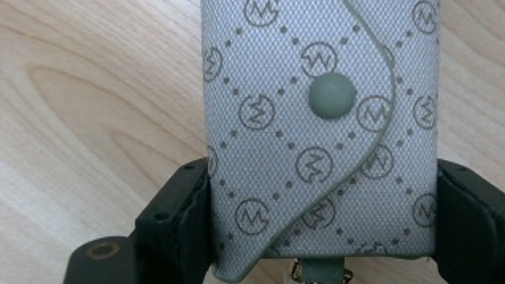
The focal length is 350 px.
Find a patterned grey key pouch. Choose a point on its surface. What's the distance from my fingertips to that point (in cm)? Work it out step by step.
Where the fingertips would meet: pixel (317, 178), depth ≈ 11.2 cm
Patterned grey key pouch: pixel (319, 35), depth ≈ 7.6 cm
Forward = object depth - fingertip depth = 7.6 - 11.2 = -3.6 cm
Right of the fingertips ≈ -0.2 cm
Down from the fingertips ≈ -3.4 cm
Total distance = √(forward² + right² + down²) = √((-3.6)² + (-0.2)² + (-3.4)²) = 5.0 cm
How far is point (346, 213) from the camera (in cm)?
8.2
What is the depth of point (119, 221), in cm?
13.1
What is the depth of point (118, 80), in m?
0.129
